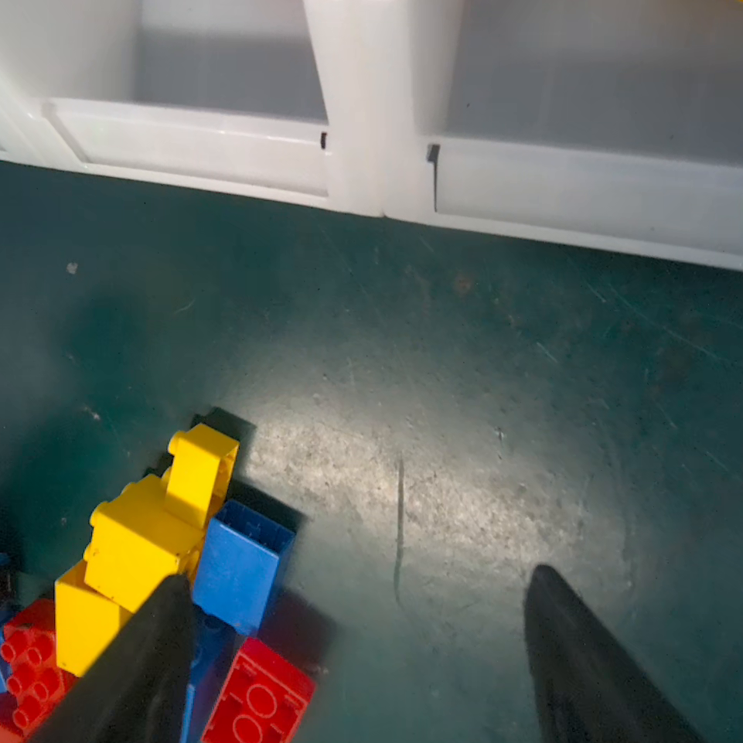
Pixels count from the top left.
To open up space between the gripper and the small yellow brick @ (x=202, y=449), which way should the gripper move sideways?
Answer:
right
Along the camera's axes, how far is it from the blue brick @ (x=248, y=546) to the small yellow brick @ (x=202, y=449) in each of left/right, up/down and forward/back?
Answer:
1.8 centimetres to the left / 3.4 centimetres up / 0.2 centimetres forward
